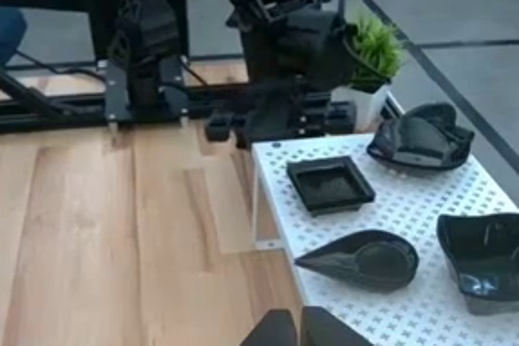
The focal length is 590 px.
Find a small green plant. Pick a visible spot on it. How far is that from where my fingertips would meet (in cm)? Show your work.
Where the fingertips would meet: at (300, 331), depth ≈ 10.9 cm
Small green plant: at (378, 48), depth ≈ 81.2 cm
Forward = object depth − fingertip depth = 81.2 − 10.9 = 70.3 cm
Right of the fingertips ≈ 17.8 cm
Down from the fingertips ≈ -27.3 cm
Straight-line distance = √(forward² + right² + down²) = √(70.3² + 17.8² + (-27.3)²) = 77.5 cm
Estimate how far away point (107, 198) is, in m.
0.75
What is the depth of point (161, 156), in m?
0.82
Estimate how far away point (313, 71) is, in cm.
59.9
